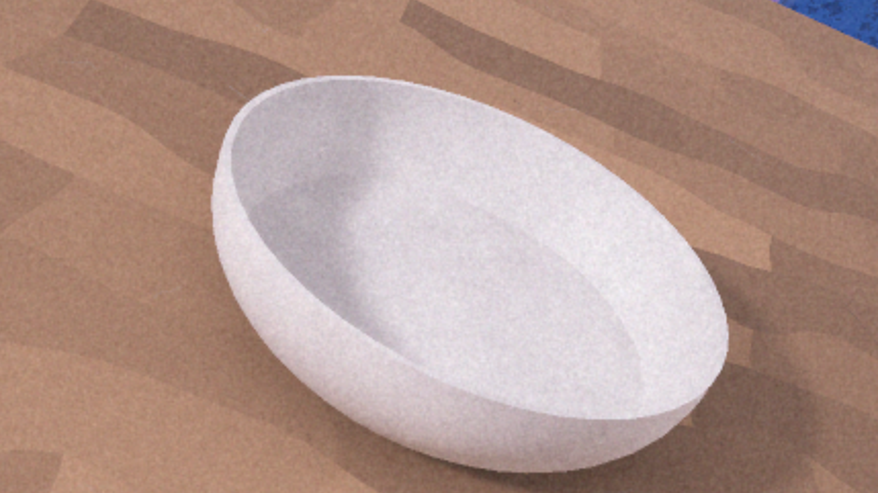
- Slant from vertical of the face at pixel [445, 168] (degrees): 31
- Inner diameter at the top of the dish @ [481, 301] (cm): 13
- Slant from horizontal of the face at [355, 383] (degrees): 75
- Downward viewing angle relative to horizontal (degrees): 31
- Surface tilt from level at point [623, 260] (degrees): 66
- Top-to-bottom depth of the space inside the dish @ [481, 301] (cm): 3
